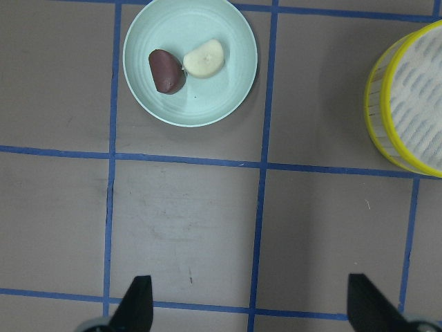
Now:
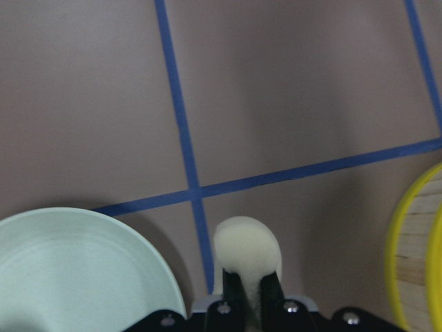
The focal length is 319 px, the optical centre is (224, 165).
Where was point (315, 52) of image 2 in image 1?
out of view
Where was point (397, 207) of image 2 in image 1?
[387, 49]
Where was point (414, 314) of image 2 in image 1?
[371, 98]
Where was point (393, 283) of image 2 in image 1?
[367, 86]
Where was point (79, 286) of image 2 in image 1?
[204, 41]
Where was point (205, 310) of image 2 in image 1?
on the gripper
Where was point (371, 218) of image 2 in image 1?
[369, 51]
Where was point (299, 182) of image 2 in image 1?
[335, 19]
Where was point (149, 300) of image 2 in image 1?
[238, 57]
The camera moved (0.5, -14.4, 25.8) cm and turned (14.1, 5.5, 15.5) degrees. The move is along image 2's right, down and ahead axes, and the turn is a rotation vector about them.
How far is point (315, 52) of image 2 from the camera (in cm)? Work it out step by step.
In image 1: out of view, so can't triangulate
Depth by eye ≈ 30.9 cm
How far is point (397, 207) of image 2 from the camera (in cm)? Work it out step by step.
In image 1: (387, 49)
Lens distortion: small
With the camera's turn undone = (387, 49) rotated by (-14.1, -5.5, -15.5) degrees = (318, 103)
Shift in y = 103 - 207 = -104 px
Pixels from centre = 103 - 165 = -62 px
Depth = (focal length × move down - pixels from centre × move ahead) / shift = (319 × (-14.4) - (-62) × 25.8) / (-104) = (-4593.6 - (-1599.6)) / (-104) = -2994 / (-104) = 28.8 cm
